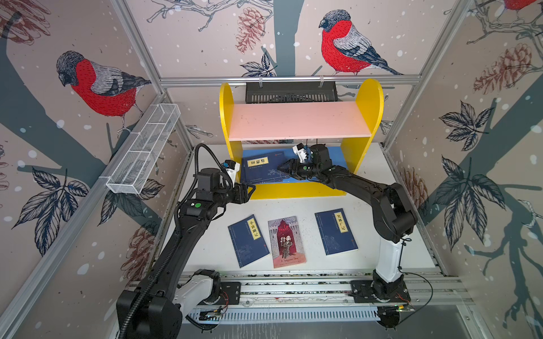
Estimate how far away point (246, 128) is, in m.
0.734
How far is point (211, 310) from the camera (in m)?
0.720
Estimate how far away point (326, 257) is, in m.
0.823
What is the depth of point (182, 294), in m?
0.510
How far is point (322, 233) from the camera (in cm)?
88.2
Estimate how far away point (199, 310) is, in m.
0.719
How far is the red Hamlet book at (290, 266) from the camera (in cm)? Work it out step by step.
Physical size ≈ 13.3 cm
Edges: (273, 268), (306, 263)
Size in pixels = √((306 − 273)² + (268 − 263)²) = 33 px
Focal length ≈ 210 px
Depth = focal length × physical size / size in pixels = 210 × 13.3 / 33 = 84.6 cm
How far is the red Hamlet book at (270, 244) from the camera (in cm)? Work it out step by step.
Physical size ≈ 19.4 cm
Edges: (267, 220), (273, 268)
Size in pixels = √((273 − 267)² + (268 − 220)²) = 48 px
Depth = focal length × physical size / size in pixels = 210 × 19.4 / 48 = 84.9 cm
